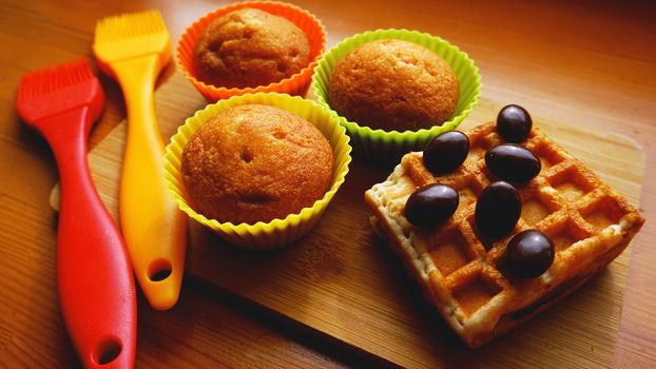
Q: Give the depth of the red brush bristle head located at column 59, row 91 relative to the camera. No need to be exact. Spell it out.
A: thirty-two centimetres
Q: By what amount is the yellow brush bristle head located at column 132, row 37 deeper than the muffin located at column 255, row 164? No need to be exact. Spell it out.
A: ten centimetres
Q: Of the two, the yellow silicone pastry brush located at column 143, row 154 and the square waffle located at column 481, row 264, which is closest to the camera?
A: the square waffle
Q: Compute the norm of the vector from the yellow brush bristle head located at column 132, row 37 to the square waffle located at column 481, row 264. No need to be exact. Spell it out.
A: twenty-two centimetres
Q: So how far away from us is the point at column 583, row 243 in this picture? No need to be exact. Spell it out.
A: twenty-four centimetres
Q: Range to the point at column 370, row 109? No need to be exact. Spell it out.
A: twenty-eight centimetres
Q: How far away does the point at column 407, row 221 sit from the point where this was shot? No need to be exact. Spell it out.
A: twenty-five centimetres
